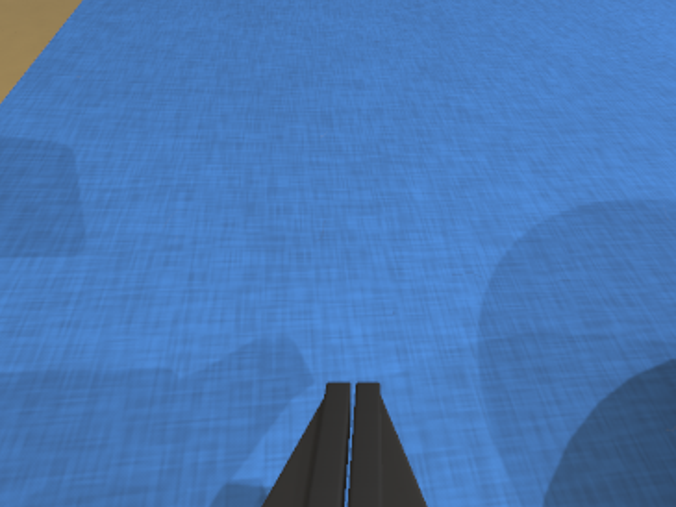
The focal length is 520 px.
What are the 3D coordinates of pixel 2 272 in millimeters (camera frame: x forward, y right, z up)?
(162, -96, -5)

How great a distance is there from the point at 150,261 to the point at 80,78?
13.0cm

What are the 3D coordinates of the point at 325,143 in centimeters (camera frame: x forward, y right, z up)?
(22.1, -0.5, 4.7)

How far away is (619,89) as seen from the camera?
0.921 feet

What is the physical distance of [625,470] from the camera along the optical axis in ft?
0.406

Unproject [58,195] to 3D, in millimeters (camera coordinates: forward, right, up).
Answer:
(188, -95, 20)

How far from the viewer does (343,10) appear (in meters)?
0.339

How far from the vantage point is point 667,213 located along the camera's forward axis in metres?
0.199

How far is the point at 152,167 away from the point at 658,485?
7.45 inches

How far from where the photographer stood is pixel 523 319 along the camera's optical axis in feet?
0.514

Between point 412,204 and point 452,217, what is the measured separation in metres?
0.016

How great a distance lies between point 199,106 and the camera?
23.7 centimetres

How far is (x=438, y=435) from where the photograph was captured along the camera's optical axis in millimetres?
129

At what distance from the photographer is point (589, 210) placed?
0.198 meters

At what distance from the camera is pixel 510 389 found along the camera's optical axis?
0.139 metres
